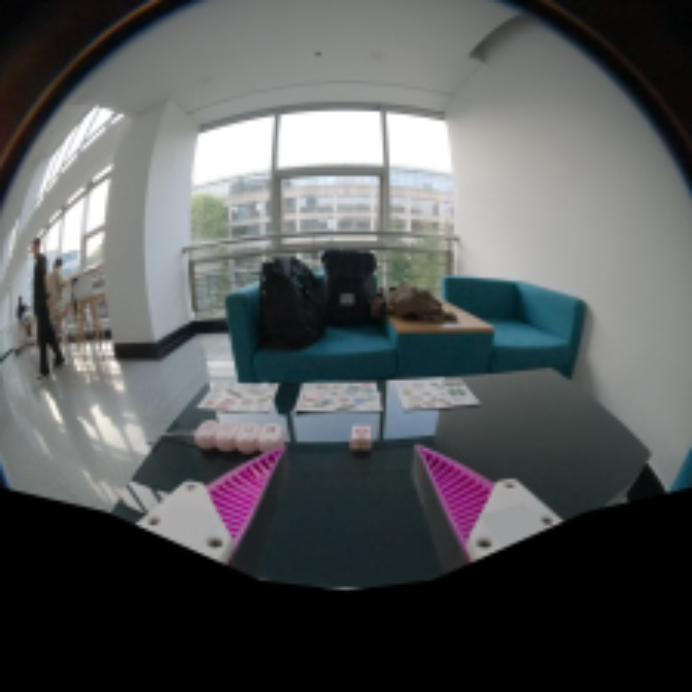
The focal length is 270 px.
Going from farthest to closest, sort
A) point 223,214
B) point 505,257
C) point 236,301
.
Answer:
point 223,214, point 505,257, point 236,301

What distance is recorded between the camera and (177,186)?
2.285 meters

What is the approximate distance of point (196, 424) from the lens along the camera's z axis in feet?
1.840

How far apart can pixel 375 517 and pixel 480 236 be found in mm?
2625

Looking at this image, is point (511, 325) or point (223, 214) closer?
point (511, 325)

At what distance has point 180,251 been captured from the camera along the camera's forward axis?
2665mm

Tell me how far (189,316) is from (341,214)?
226.1cm

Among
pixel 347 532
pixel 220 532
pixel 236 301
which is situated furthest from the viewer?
pixel 236 301

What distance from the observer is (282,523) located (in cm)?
33.2

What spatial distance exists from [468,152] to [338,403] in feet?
9.540

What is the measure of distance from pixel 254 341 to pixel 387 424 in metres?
0.752

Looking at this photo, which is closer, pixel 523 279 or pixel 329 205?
pixel 523 279

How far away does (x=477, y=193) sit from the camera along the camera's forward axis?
2.135m

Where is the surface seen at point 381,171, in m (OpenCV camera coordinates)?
(0.415, -2.068, 2.721)

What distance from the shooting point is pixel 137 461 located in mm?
981

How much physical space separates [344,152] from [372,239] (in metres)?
1.181

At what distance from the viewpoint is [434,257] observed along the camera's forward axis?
297.2 centimetres

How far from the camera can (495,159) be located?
1.631 m

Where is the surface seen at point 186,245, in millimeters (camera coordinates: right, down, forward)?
(-2010, -1253, 2798)

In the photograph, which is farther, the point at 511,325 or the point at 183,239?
the point at 183,239

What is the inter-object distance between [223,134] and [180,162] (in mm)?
748

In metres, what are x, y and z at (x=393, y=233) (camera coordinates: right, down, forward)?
(0.533, -1.264, 2.845)

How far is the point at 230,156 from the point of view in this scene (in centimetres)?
256.7
